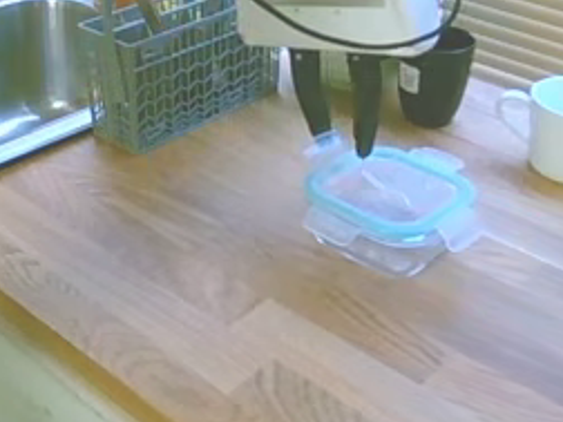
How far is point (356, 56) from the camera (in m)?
0.742
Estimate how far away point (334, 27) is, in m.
0.739
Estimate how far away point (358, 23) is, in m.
0.719
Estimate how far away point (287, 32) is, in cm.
77.8
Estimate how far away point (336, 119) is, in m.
0.805
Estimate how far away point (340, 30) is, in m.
0.734
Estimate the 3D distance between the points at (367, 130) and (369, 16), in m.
0.111
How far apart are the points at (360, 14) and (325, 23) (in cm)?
4.0
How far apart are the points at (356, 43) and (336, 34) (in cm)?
2.1
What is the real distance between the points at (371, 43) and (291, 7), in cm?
8.9
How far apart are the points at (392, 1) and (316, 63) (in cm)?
11.1
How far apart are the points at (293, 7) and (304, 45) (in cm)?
3.7
